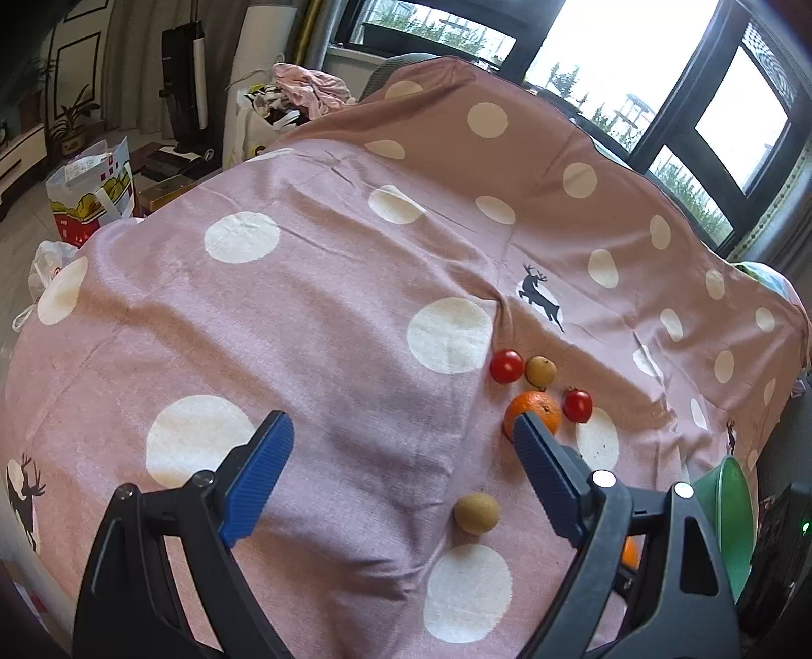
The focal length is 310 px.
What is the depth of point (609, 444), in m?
0.24
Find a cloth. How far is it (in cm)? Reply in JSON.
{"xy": [482, 431], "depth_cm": 20.7}
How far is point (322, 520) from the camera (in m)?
0.12
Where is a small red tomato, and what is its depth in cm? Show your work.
Position in the image: (506, 366)
Opposite edges: (500, 383), (514, 350)
Size in pixels = √((514 - 500)² + (383 - 350)²) = 36 px
Real size ≈ 2.8 cm
Distance from the camera = focal length · real size / size in pixels = 310 · 2.8 / 36 = 24.1 cm
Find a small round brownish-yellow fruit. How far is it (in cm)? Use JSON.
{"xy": [541, 370], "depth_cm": 24.2}
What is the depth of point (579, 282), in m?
0.39
